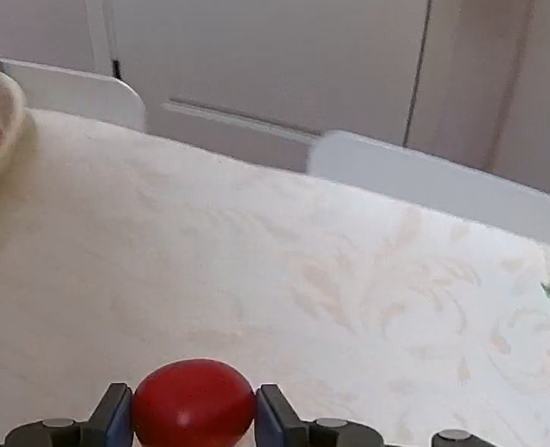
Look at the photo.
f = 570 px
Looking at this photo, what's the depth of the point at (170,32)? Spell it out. One thousand three hundred ten millimetres.
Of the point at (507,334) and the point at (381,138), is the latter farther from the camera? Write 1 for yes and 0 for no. 1
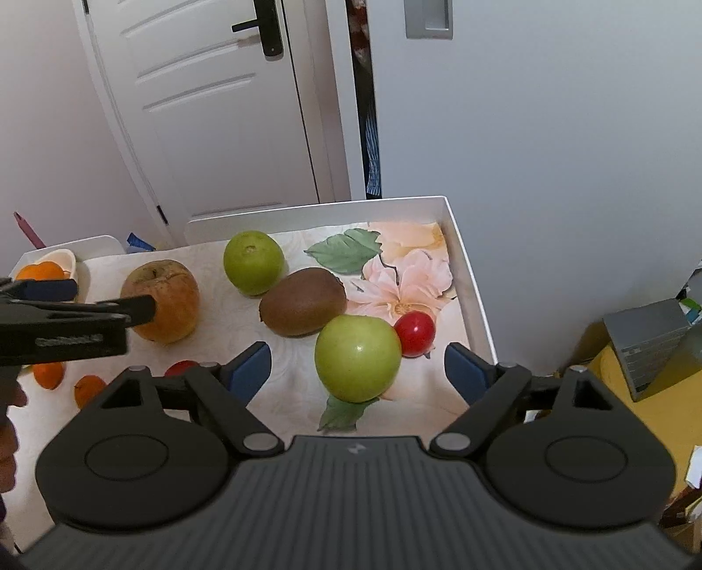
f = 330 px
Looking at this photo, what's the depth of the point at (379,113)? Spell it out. Three hundred five millimetres.
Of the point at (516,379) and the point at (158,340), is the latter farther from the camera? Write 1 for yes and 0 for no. 1
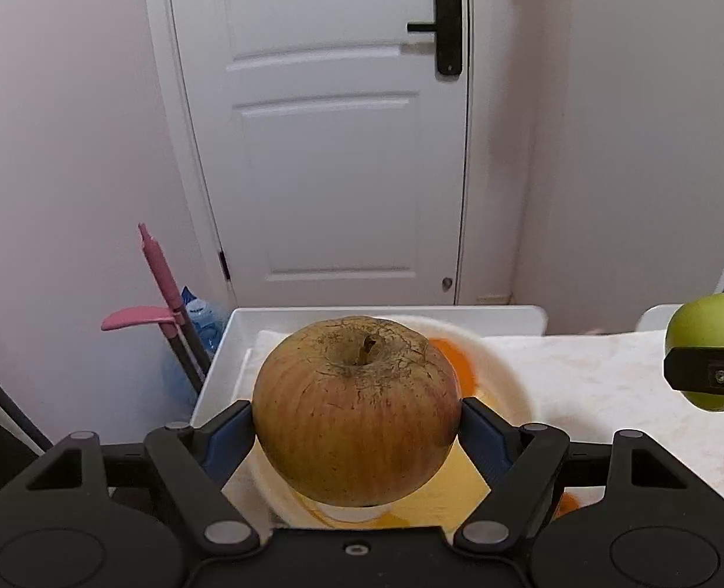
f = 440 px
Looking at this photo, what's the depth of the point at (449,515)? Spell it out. Two hundred forty-seven millimetres.
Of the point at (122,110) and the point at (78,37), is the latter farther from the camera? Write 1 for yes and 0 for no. 0
